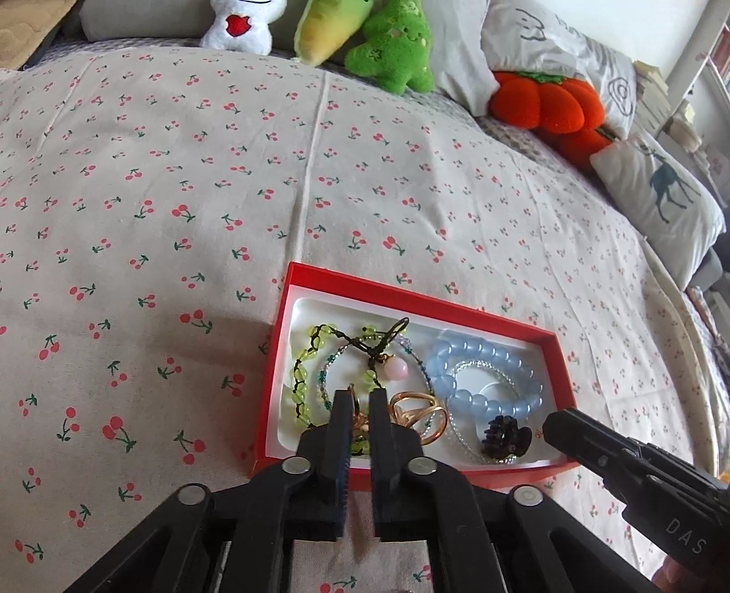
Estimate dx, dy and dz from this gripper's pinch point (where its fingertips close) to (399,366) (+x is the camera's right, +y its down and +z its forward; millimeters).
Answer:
(17, -6, 33)

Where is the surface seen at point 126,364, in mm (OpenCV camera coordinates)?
(-122, 29, 137)

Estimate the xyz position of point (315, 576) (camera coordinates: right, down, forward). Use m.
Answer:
(-0.024, 0.127, 0.119)

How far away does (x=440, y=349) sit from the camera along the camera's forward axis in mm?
178

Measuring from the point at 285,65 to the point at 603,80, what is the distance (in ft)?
3.13

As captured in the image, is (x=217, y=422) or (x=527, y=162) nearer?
(x=217, y=422)

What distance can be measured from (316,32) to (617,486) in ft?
1.98

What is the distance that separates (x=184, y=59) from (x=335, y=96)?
0.19 meters

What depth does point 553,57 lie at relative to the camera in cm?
59.2

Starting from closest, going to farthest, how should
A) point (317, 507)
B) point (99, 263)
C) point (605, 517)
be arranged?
point (317, 507)
point (99, 263)
point (605, 517)

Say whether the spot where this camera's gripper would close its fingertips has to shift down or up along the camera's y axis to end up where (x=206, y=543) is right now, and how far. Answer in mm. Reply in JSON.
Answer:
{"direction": "down", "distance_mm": 20}

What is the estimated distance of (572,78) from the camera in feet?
1.94

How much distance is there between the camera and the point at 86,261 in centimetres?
15.6

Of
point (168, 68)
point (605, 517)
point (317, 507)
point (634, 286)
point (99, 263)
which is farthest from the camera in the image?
point (634, 286)

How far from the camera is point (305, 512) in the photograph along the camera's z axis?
0.07 metres

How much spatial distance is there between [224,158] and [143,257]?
0.410ft

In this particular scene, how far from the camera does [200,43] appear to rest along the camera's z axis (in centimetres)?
35.6

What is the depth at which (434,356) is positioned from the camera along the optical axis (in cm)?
17.4

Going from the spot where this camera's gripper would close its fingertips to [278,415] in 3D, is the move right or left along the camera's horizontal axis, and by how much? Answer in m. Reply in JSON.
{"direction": "left", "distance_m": 0.034}

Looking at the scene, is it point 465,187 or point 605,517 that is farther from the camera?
point 465,187

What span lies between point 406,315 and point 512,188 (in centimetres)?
30.8

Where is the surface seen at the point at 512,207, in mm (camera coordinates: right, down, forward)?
(182, -123, 373)

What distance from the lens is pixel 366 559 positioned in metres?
0.13

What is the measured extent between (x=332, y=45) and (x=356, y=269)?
439mm

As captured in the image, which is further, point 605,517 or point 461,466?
point 605,517

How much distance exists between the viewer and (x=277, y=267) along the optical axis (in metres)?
0.21

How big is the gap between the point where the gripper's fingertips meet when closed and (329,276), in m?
0.06
